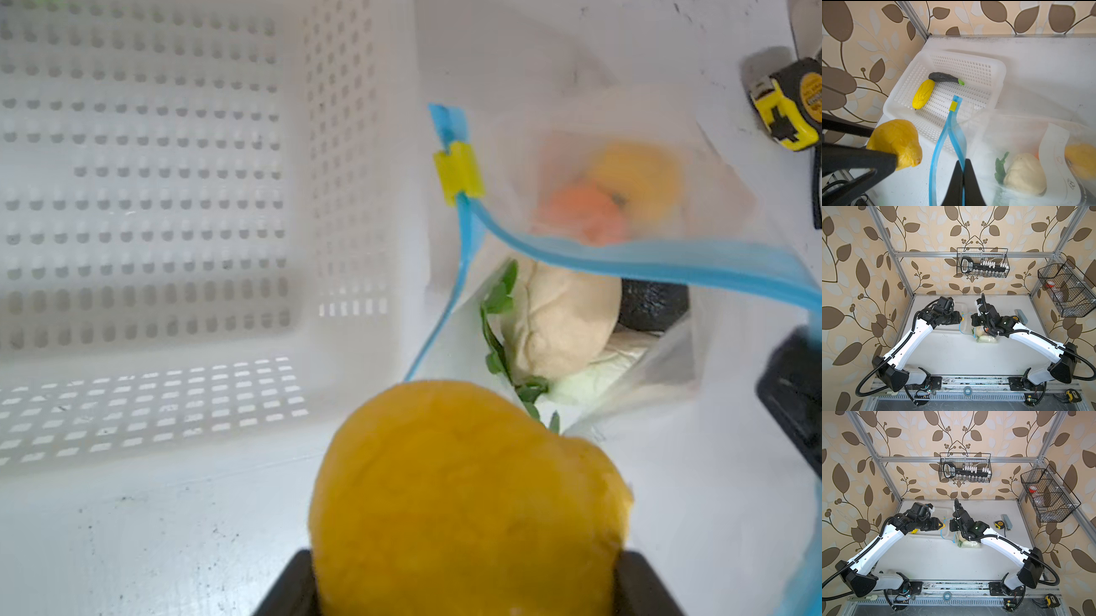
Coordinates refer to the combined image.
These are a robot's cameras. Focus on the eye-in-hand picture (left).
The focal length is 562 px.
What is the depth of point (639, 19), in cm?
45.2
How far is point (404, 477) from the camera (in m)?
0.08
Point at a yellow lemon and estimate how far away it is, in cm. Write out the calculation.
Location: (463, 564)
Edge pixels: (312, 548), (612, 598)
Size in pixels = √((612 − 312)² + (598 − 548)²) = 304 px
Physical size ≈ 4.6 cm
Depth = focal length × physical size / size in pixels = 562 × 4.6 / 304 = 8.5 cm
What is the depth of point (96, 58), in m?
0.29
